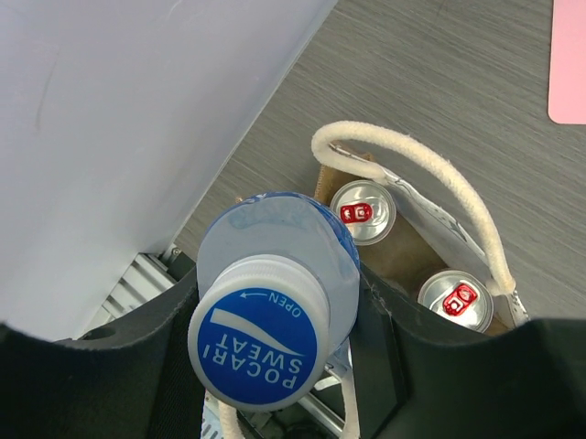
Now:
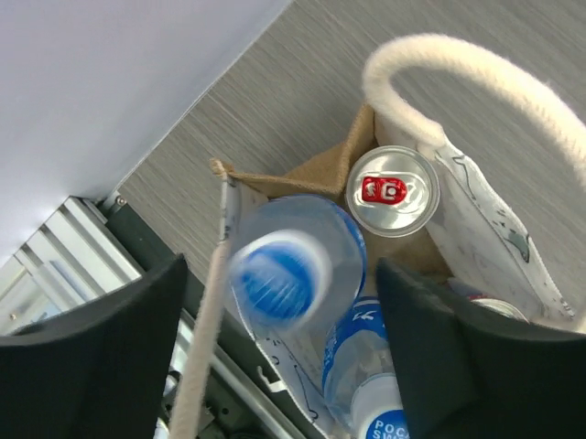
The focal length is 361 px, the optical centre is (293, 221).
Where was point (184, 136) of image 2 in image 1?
[218, 193]
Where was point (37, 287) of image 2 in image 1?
hidden
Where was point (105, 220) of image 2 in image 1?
[166, 268]
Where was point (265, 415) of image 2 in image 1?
[313, 410]
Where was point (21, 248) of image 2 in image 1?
[107, 299]
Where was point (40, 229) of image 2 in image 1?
[119, 282]
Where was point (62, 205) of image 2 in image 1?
[134, 261]
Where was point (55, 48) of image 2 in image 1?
[127, 149]
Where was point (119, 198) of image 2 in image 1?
[174, 250]
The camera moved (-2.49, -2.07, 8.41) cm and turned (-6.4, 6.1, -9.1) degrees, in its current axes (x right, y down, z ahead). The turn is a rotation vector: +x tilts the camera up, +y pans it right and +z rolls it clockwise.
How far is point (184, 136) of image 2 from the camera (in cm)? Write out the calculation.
Same point in image 1: (218, 193)
Lens distortion: small
With the camera's turn undone = (218, 193) rotated by (6.4, -6.1, 9.1) degrees = (184, 135)
Disparity in y = 135 - 136 = -1 px, too small to triangulate
Depth ~ 35.8 cm
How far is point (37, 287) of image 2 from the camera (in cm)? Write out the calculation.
Same point in image 1: hidden, so can't triangulate
Depth ~ 37.0 cm
